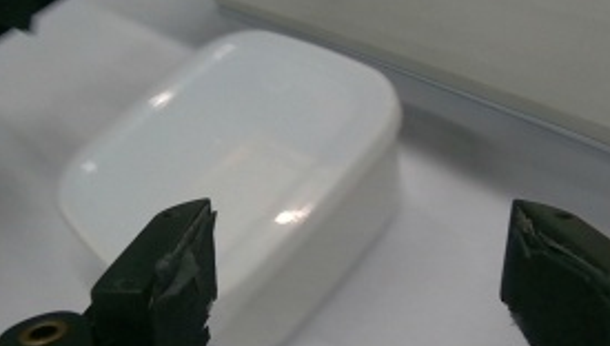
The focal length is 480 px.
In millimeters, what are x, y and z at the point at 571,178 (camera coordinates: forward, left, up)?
(217, -122, -3)

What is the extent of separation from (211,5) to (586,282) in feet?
1.22

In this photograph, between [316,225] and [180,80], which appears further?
[180,80]

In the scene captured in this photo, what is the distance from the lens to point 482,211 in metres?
0.22

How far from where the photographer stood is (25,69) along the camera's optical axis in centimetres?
40.3

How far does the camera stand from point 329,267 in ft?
0.71

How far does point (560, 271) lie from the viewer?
3.05 inches

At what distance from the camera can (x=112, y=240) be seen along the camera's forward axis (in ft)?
0.58

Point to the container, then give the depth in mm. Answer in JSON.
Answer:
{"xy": [238, 174], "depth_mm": 181}

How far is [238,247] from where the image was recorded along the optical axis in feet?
0.52

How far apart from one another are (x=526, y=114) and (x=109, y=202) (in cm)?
19.6

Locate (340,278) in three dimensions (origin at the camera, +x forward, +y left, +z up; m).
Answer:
(0.214, -0.016, -0.048)

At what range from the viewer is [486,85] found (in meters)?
0.24

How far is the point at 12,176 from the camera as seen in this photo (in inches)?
12.64

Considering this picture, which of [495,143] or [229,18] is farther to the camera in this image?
[229,18]

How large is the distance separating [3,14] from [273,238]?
19.1 cm

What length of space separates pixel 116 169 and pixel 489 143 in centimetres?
17.5

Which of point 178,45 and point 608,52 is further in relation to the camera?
point 178,45
